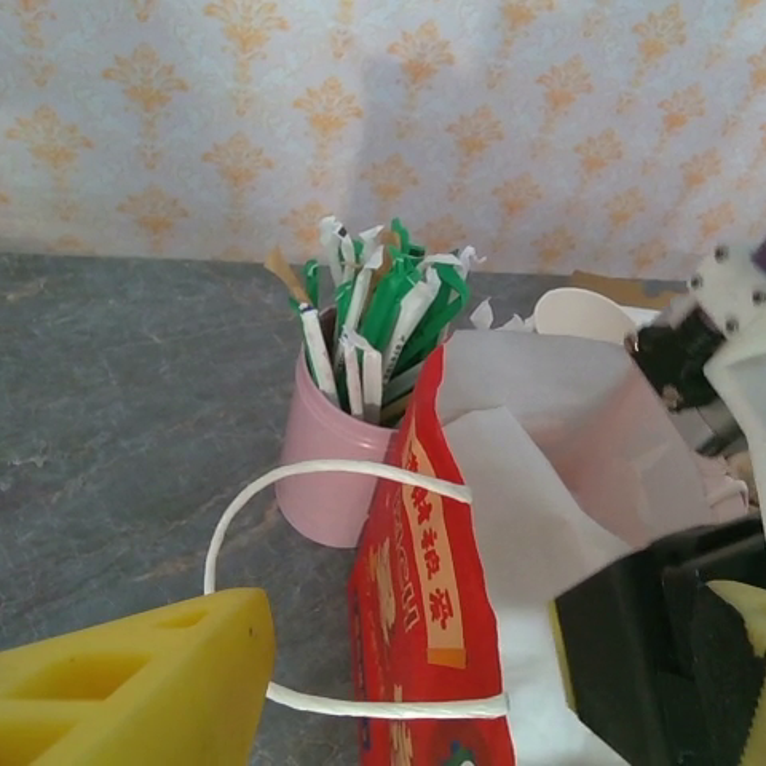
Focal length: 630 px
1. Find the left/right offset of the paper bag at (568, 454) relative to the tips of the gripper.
From here, 4.9 centimeters to the right.
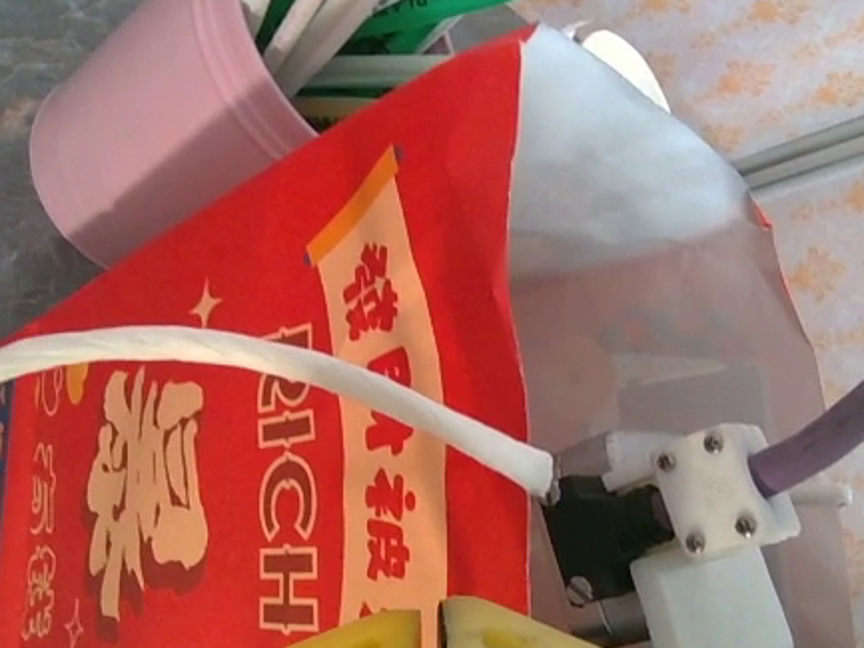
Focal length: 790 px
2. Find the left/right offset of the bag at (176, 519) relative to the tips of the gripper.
From here, 5.9 centimeters to the left.
